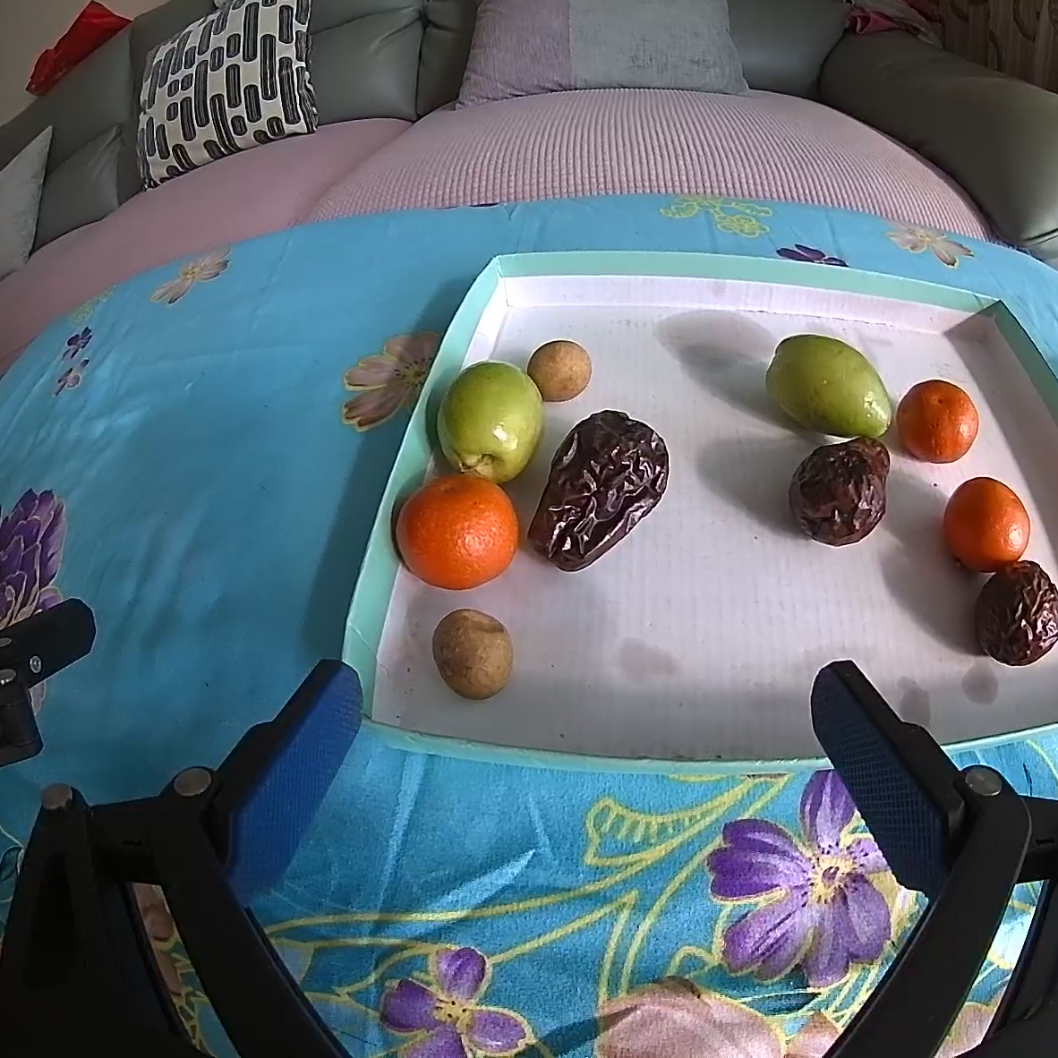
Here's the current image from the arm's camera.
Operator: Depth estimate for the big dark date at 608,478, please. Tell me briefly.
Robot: The big dark date at 608,478 sits about 17.4 centimetres away.
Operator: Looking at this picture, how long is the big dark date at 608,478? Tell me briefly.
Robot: That's around 5.4 centimetres.
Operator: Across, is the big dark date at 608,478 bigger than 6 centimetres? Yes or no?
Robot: No
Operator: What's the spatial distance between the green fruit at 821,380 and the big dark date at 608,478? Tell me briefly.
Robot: It comes to 9.2 centimetres.
